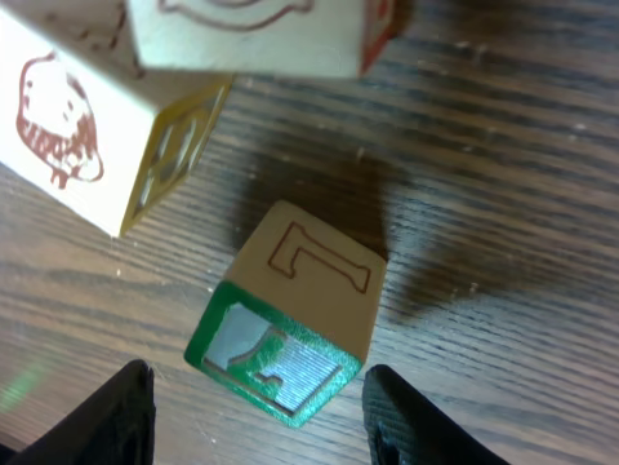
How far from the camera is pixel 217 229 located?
0.347ft

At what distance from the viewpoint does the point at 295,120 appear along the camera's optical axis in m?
0.085

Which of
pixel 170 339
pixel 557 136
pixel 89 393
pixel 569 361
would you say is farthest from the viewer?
pixel 89 393

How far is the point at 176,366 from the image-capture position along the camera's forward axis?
145 millimetres

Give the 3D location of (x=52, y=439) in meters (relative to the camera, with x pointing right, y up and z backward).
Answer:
(-0.037, -0.030, -0.057)

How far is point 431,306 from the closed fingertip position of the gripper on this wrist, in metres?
0.042

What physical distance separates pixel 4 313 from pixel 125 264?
0.275 ft

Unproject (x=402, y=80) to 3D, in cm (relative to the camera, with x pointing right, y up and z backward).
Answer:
(1.6, 2.7, -7.6)

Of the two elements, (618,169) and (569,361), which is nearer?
(618,169)

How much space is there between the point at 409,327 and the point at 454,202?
0.036m

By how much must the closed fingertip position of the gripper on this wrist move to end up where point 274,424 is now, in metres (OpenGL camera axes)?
(-0.003, -0.033, -0.052)

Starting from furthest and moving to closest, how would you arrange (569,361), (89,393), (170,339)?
(89,393)
(170,339)
(569,361)

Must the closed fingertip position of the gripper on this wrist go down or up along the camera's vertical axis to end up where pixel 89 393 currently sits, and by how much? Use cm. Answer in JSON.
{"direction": "down", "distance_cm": 3.7}

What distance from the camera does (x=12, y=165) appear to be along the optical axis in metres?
0.072

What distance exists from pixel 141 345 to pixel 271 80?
0.108 m

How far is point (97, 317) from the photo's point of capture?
14.3 centimetres

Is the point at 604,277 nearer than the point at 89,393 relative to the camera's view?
Yes

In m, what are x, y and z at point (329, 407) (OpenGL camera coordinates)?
(0.006, -0.055, -0.132)

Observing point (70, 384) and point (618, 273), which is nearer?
point (618, 273)

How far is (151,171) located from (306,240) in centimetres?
3.5

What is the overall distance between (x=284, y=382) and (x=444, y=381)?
0.051 metres

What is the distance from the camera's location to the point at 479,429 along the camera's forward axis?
0.118 metres

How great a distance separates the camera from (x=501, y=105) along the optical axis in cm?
7.4

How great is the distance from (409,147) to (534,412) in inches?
3.00

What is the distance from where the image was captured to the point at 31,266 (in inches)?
5.48

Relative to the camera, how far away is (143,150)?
2.47 inches

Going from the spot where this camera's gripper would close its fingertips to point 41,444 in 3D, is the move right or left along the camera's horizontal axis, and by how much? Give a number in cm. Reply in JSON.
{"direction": "left", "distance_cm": 2.9}
